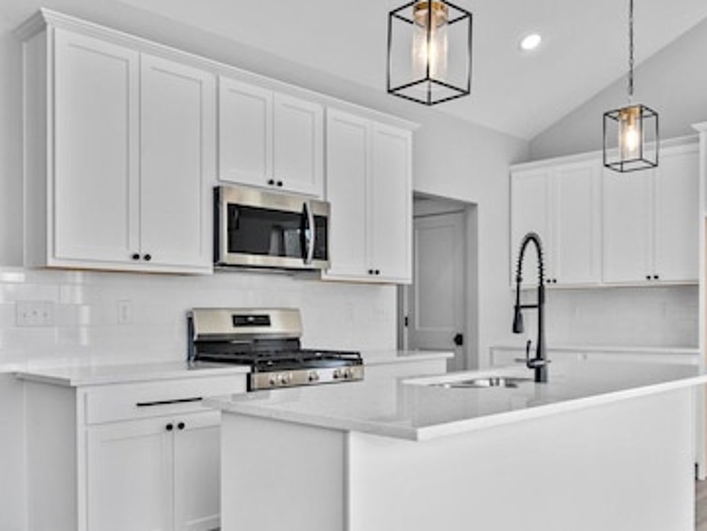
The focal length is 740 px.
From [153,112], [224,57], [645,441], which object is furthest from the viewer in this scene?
[224,57]

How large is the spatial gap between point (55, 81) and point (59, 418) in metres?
1.43

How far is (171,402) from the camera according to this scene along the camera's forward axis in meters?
3.27

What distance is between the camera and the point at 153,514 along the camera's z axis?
320 centimetres

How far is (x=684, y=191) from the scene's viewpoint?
5048 millimetres

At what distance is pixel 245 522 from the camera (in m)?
2.14

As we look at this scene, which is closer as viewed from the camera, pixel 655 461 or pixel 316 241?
pixel 655 461

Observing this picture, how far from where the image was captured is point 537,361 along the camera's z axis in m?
2.70

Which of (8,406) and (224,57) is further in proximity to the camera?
(224,57)

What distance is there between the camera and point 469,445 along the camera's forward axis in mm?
2149

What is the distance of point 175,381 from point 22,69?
5.16 ft

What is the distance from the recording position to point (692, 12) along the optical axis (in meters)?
5.26

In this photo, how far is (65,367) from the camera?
3.54 m

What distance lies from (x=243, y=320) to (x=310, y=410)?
2366mm

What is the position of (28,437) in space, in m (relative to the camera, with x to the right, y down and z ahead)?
(-1.45, 0.78, 3.45)

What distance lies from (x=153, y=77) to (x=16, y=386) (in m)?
1.55

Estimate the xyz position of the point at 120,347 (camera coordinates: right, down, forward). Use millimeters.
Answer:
(-1134, 412, 3753)

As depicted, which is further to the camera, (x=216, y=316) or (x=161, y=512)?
(x=216, y=316)

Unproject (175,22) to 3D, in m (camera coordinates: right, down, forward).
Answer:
(-0.92, -1.27, 4.12)

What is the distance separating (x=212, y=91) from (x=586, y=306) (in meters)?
3.50

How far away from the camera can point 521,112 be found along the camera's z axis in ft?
19.7

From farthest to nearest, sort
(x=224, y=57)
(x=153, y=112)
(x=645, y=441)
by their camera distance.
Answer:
1. (x=224, y=57)
2. (x=153, y=112)
3. (x=645, y=441)

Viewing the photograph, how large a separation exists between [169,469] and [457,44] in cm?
343
